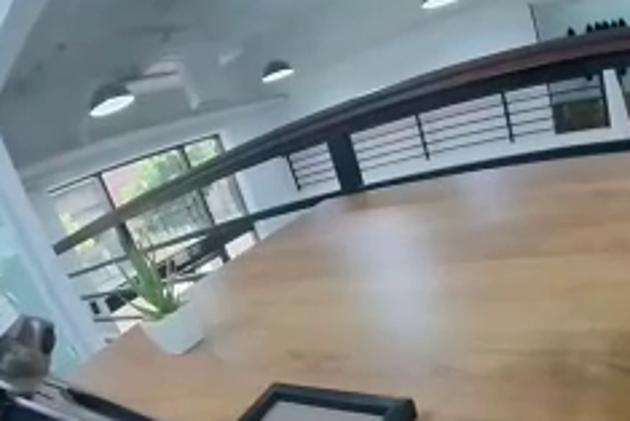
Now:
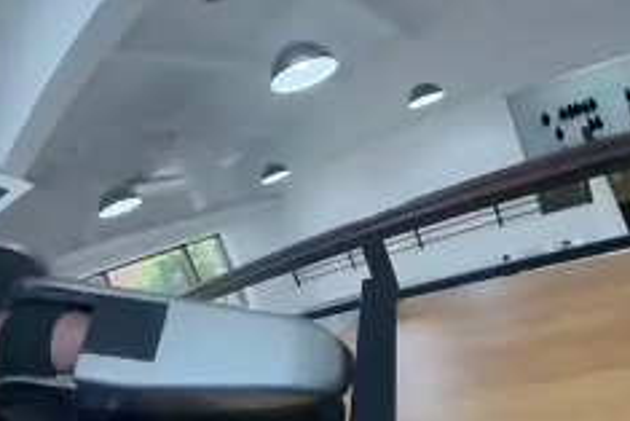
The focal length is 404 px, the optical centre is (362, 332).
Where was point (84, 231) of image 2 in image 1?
[76, 130]
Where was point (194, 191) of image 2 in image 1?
[190, 89]
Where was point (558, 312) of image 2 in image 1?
[492, 205]
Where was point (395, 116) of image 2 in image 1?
[407, 16]
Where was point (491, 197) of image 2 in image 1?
[458, 89]
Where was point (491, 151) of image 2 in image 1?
hidden
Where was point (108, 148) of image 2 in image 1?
[100, 44]
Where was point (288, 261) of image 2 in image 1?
[253, 153]
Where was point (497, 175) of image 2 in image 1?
[464, 66]
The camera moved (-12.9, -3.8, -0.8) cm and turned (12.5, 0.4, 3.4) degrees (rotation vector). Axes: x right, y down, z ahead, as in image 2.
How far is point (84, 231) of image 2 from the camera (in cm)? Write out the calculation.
Same point in image 1: (76, 130)
Lens distortion: too large to triangulate
Depth ≈ 437.0 cm
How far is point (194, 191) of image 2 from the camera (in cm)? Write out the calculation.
Same point in image 1: (190, 89)
Lens distortion: too large to triangulate
Depth ≈ 518.3 cm
